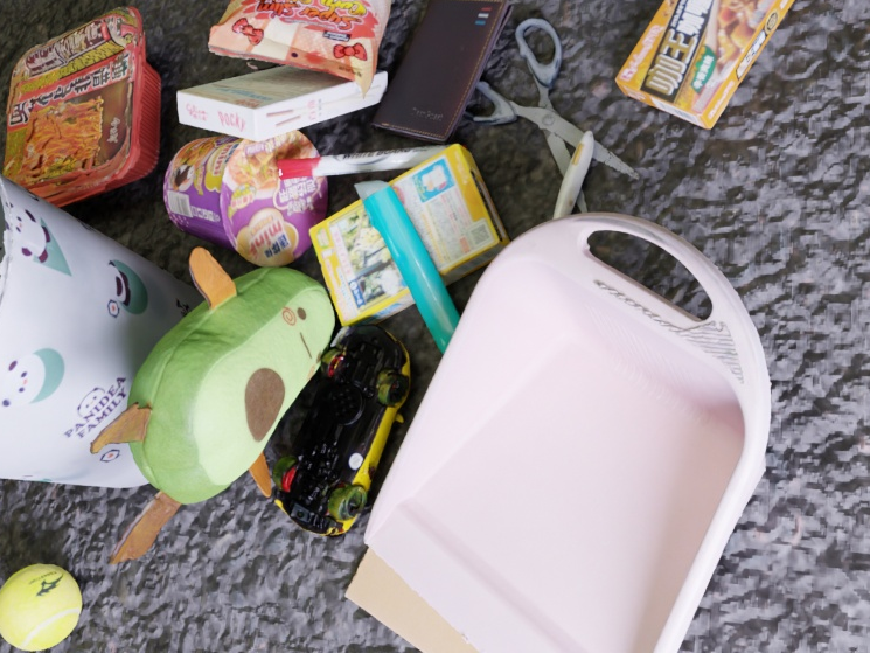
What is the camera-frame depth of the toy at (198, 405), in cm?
74.4
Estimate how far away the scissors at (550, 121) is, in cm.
79.9
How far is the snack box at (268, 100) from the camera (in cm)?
84.8
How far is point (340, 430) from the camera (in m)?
0.75
